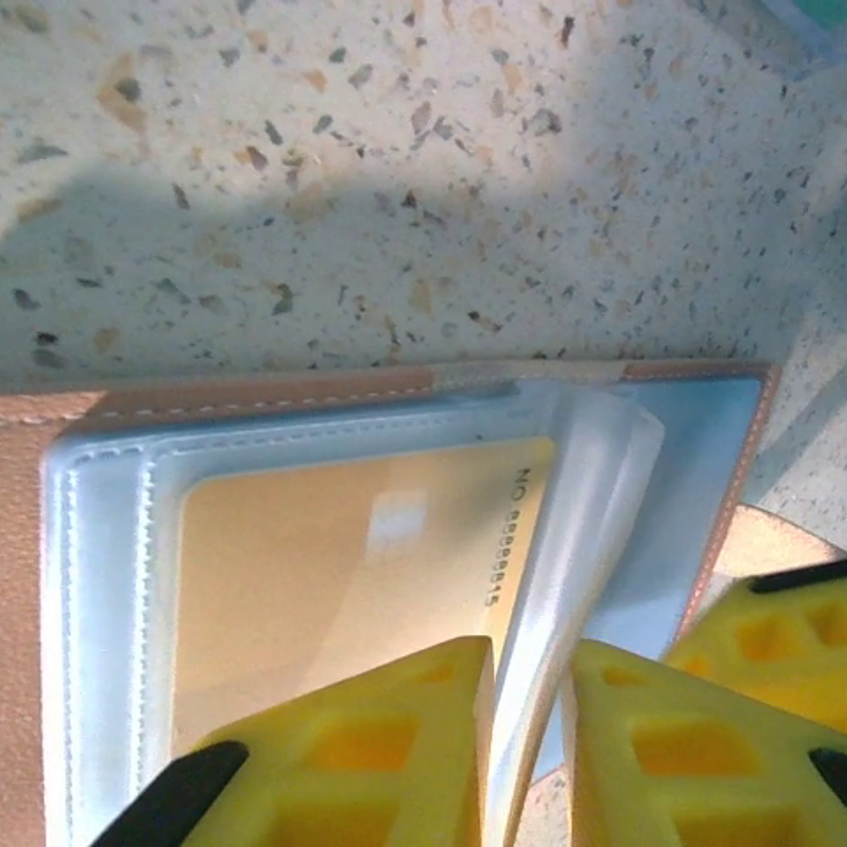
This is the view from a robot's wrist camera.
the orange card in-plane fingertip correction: 2.5 cm to the left, 1.3 cm up.
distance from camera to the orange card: 9.0 cm.
